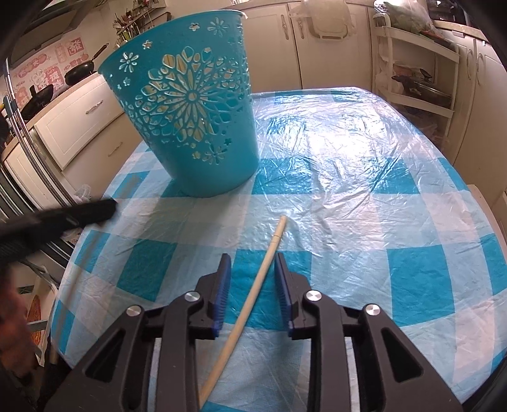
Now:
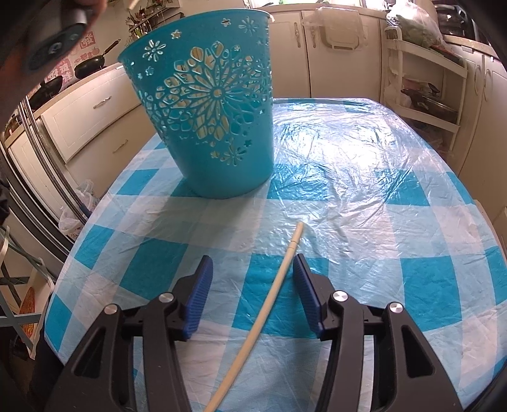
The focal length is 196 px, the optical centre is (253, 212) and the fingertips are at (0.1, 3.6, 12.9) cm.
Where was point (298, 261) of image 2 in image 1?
[277, 258]
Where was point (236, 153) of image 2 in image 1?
[217, 152]
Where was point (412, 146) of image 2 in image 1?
[401, 133]
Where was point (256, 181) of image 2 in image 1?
[241, 177]
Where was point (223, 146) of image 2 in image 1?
[204, 146]
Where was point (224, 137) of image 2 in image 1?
[204, 137]
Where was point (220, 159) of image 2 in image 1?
[202, 159]
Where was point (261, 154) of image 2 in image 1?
[243, 151]
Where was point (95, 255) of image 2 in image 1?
[93, 259]
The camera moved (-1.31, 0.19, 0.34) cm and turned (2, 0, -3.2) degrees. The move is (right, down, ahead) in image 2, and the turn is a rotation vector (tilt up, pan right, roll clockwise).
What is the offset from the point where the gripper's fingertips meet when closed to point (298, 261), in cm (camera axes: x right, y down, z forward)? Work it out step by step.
Same point in image 1: (277, 258)
Lens distortion: too large to triangulate
Estimated depth ≈ 10.9 cm
Right of the camera = (x − centre x) × depth ÷ focal length = (298 − 253) × 10.9 ÷ 196 = 2.5 cm
Down from the camera = (y − centre y) × depth ÷ focal length = (261 − 212) × 10.9 ÷ 196 = 2.7 cm
From the fingertips = (right, down, depth) − fingertips = (2.5, 2.7, 10.9) − (0.1, 3.6, 12.9) = (2.4, -0.9, -2.0) cm
Is that point where the fingertips would close? maybe
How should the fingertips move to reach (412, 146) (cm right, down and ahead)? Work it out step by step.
Same point in image 1: (401, 133)
Lens distortion: too large to triangulate
Estimated depth ≈ 19.1 cm
Right of the camera ≈ 21.9 cm
Down from the camera ≈ -9.1 cm
From the fingertips = (right, down, depth) − fingertips = (21.9, -9.1, 19.1) − (0.1, 3.6, 12.9) = (21.8, -12.7, 6.2) cm
Is that point where the fingertips would close? no
